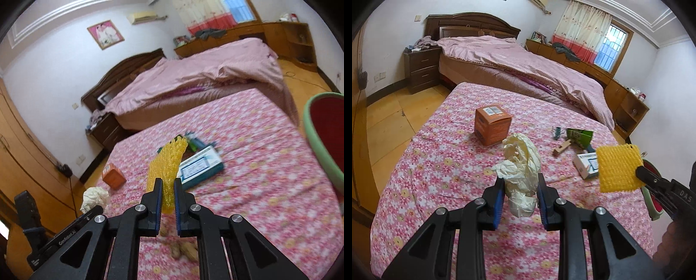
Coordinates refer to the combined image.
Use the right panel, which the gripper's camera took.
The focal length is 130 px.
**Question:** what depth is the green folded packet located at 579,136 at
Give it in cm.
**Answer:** 27.0 centimeters

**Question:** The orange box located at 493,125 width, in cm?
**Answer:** 5.9 centimeters

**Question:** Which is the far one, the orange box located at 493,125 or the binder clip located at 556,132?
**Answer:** the binder clip

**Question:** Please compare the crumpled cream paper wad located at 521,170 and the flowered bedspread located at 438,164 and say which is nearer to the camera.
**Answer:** the crumpled cream paper wad

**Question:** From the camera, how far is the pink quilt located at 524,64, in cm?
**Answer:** 91.8 centimeters

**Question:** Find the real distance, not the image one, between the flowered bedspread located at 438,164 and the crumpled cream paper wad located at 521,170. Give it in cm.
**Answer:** 13.5 centimeters

